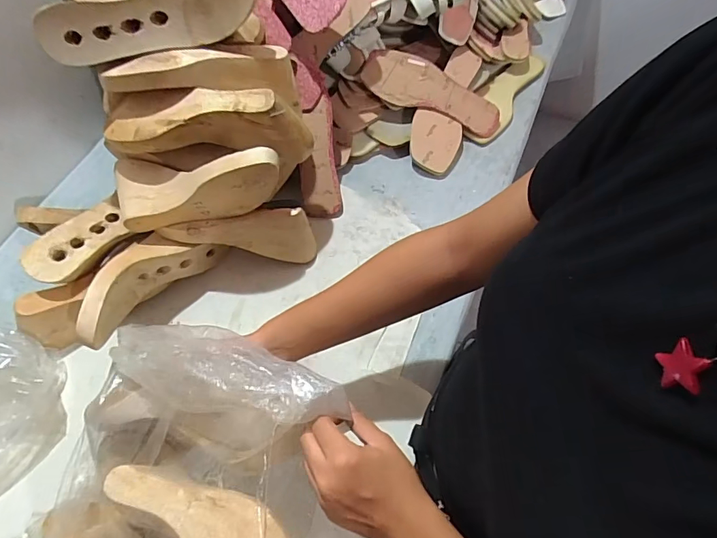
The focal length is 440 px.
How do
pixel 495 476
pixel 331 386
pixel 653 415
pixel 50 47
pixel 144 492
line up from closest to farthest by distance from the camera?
1. pixel 653 415
2. pixel 495 476
3. pixel 331 386
4. pixel 144 492
5. pixel 50 47

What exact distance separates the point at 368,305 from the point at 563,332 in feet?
0.80

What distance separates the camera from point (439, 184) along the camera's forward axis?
0.73m

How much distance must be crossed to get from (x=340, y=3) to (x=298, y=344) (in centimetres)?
44.9

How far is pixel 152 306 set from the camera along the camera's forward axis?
2.083 feet

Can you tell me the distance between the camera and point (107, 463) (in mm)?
507

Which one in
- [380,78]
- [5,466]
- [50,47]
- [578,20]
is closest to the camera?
[50,47]

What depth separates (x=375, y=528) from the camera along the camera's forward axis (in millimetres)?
320

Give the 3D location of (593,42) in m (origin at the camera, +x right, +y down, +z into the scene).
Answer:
(0.850, -0.817, 1.599)

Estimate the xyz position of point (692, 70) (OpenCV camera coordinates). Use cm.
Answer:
(15.6, -9.2, 20.5)

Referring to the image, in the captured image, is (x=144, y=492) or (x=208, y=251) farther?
(x=208, y=251)

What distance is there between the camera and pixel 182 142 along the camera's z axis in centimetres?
53.8

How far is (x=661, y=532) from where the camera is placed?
0.516 ft

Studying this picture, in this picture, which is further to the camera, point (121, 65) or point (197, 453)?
point (121, 65)

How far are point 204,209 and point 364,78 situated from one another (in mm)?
350

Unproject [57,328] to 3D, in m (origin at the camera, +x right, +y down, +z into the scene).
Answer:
(-0.392, 0.078, 0.588)

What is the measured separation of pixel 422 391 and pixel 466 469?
0.25 metres

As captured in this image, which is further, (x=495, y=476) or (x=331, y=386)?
(x=331, y=386)

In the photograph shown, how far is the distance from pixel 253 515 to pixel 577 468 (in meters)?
0.32

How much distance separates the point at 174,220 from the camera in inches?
22.50

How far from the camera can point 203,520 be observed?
1.322ft

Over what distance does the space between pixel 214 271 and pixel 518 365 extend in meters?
0.52

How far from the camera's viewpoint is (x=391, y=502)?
320 mm
